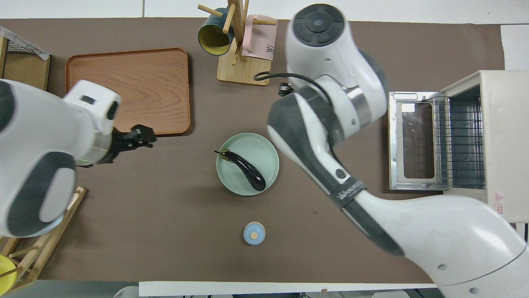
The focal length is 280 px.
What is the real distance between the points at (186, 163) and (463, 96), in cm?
83.0
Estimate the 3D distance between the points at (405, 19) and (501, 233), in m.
0.793
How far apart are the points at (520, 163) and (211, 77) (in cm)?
83.2
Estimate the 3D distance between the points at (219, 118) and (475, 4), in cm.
89.1
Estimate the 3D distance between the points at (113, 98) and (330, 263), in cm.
70.4
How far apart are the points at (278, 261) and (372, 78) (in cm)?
61.7
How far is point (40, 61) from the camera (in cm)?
85.8
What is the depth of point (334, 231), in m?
0.838
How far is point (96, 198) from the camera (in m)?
0.839
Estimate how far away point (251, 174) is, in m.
0.805
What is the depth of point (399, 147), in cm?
82.5
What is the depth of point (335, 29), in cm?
37.0
